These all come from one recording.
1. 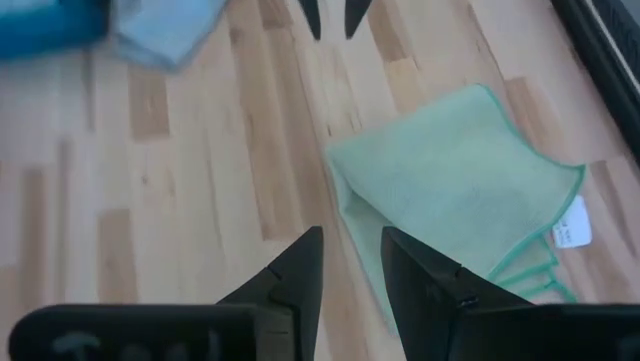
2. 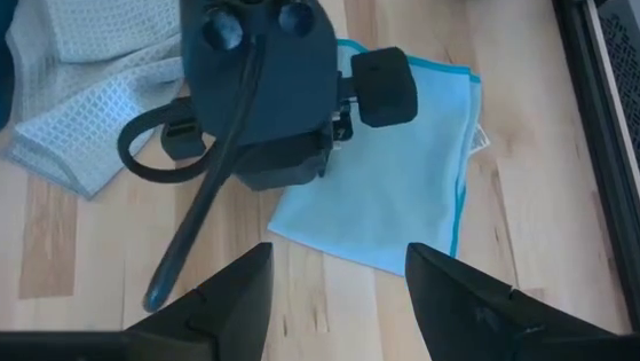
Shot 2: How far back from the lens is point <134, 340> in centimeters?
3.4 cm
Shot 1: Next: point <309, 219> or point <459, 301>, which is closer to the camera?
point <459, 301>
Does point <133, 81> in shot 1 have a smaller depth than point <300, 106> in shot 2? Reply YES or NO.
NO
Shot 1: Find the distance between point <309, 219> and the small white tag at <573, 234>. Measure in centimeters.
26.6 cm
